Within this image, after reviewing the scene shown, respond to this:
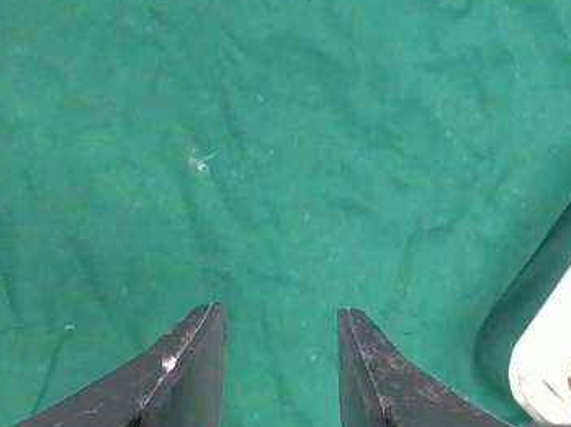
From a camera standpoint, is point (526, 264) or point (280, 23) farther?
point (526, 264)

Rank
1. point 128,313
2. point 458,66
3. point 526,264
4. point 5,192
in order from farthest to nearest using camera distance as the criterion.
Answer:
1. point 526,264
2. point 458,66
3. point 128,313
4. point 5,192

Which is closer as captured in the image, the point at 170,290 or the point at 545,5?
the point at 170,290

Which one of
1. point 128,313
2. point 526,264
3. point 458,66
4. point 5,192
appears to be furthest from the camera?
point 526,264

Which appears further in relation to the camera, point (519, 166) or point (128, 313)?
point (519, 166)

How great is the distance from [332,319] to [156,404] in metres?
0.274

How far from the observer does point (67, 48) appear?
0.294 metres

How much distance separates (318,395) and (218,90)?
175 millimetres

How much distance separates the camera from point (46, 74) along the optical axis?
0.955ft

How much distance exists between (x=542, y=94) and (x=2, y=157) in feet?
1.031

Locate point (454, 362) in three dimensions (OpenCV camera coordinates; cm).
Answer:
(10.6, 9.3, 39.3)

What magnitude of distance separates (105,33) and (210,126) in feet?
0.210

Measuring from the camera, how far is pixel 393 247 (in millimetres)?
369

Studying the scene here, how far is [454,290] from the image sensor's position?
0.389 metres

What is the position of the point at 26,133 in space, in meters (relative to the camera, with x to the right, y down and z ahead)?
(-0.115, -0.035, 0.289)

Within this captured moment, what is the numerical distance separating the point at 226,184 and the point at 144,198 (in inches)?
1.65

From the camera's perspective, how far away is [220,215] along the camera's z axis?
32.7 centimetres

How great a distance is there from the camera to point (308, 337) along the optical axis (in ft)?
1.157

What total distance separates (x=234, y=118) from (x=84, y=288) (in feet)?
0.364

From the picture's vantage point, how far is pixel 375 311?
0.368 m

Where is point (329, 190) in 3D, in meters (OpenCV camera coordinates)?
(0.024, -0.012, 0.350)

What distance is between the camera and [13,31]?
285mm

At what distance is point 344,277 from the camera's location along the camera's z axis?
1.177ft
